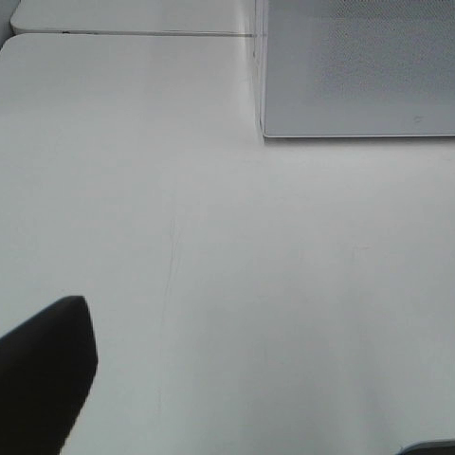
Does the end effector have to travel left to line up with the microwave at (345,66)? No
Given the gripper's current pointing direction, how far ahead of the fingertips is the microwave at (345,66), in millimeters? 415 millimeters
